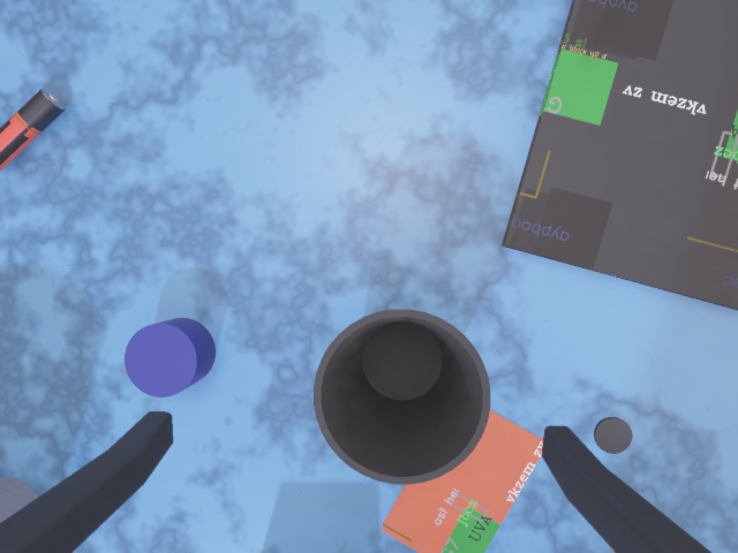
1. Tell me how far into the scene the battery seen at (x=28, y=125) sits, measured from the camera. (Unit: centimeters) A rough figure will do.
27 centimeters
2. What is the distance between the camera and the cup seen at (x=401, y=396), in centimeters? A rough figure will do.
27 centimeters
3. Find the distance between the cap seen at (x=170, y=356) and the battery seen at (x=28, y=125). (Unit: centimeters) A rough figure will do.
15 centimeters
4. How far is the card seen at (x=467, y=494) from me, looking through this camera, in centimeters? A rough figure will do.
28 centimeters
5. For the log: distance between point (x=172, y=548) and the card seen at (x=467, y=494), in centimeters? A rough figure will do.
17 centimeters
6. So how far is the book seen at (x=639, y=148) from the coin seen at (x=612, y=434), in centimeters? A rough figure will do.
15 centimeters
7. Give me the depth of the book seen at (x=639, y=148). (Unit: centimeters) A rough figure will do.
26 centimeters
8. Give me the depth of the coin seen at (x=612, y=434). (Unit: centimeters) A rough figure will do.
27 centimeters
